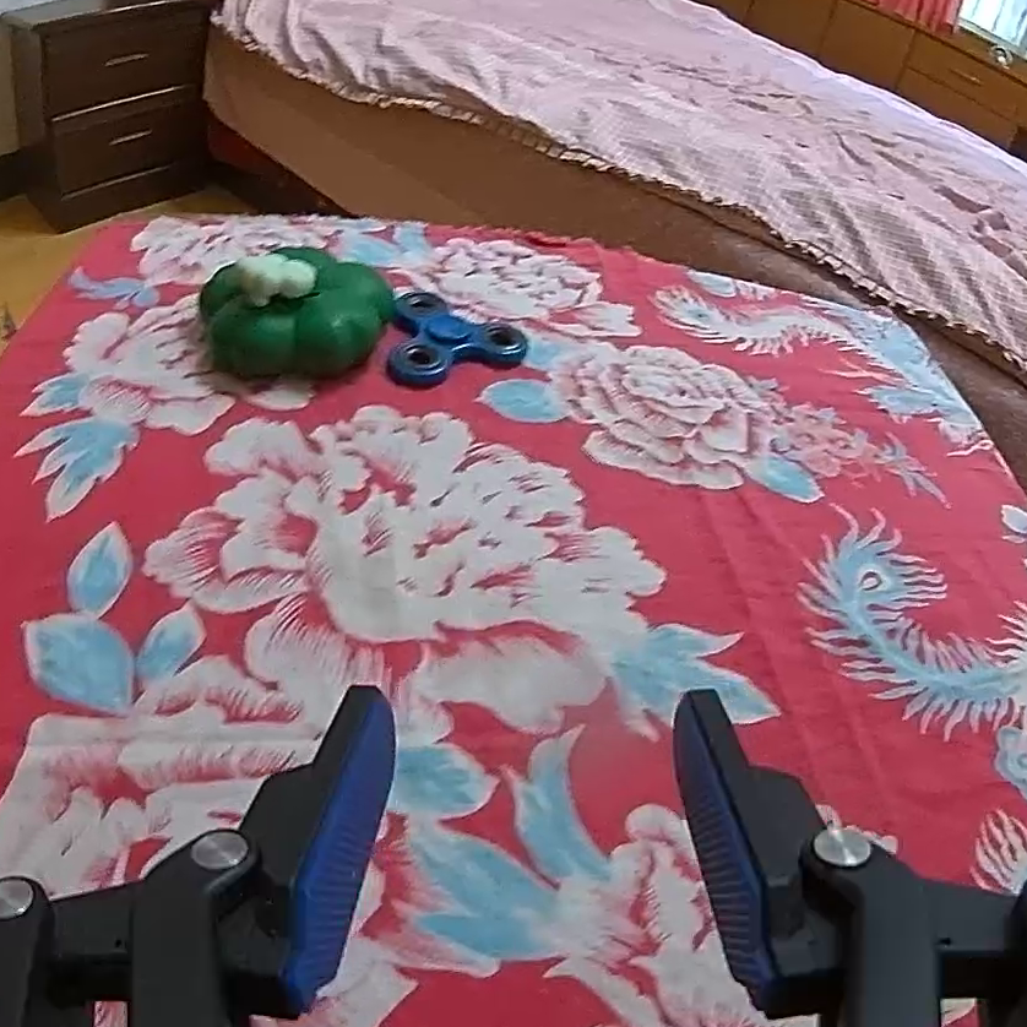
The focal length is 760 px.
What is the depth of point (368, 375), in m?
0.336
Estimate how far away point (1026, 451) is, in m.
0.735
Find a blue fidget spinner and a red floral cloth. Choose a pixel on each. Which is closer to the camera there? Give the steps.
Blue fidget spinner: pixel (458, 343), depth ≈ 35.4 cm
Red floral cloth: pixel (432, 488), depth ≈ 29.4 cm
Depths: 29.4 < 35.4
Closer: red floral cloth
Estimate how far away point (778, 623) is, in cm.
28.1
